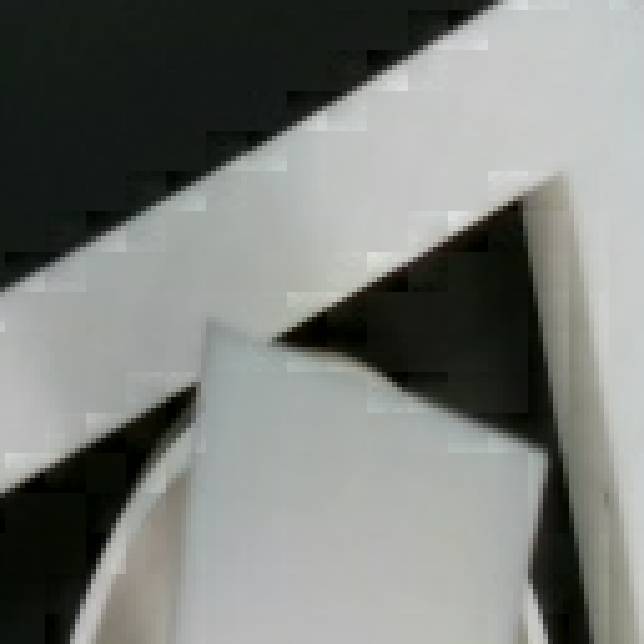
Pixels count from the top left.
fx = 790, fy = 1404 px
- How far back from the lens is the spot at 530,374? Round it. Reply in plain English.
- I'd say 18 centimeters.
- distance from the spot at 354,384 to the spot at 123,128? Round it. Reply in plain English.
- Around 11 centimeters.
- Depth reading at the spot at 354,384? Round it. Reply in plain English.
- It's 8 centimeters away.
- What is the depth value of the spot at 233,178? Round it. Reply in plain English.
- Roughly 15 centimeters from the viewpoint.
